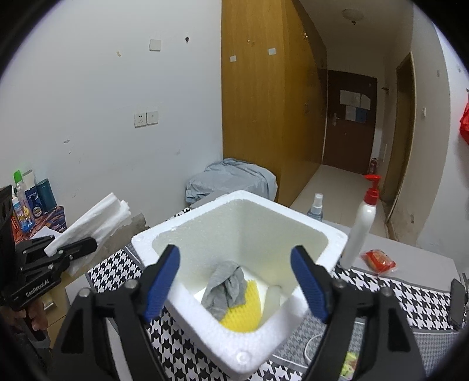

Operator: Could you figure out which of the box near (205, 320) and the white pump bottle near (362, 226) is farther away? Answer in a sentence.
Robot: Of the box near (205, 320) and the white pump bottle near (362, 226), the more distant from the viewpoint is the white pump bottle.
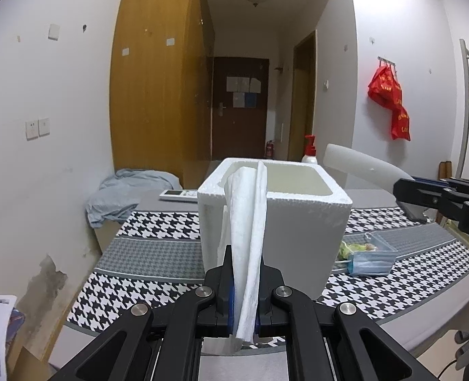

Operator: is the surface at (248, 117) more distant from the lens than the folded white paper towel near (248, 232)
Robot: Yes
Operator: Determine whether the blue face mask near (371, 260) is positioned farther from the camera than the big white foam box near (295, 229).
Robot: Yes
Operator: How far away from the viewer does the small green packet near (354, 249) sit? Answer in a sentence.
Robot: From the lens, the small green packet near (354, 249) is about 325 millimetres away.
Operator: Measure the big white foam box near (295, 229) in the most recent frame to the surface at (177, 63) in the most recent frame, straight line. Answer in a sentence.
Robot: The segment joining the big white foam box near (295, 229) in the most recent frame and the surface at (177, 63) in the most recent frame has a length of 1463 millimetres.
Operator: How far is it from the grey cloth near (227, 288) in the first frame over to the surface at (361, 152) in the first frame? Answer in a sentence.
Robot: The actual distance between the grey cloth near (227, 288) in the first frame and the surface at (361, 152) in the first frame is close to 3808 millimetres.
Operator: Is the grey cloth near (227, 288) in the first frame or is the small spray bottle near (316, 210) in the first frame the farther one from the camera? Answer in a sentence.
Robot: Between the grey cloth near (227, 288) in the first frame and the small spray bottle near (316, 210) in the first frame, the greater distance from the camera belongs to the small spray bottle.
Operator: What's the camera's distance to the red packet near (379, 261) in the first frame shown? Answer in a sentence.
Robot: The camera is separated from the red packet near (379, 261) in the first frame shown by 281 millimetres.
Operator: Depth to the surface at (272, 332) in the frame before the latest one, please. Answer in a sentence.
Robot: Relative to the camera, the surface at (272, 332) in the frame before the latest one sits at a depth of 90 millimetres.
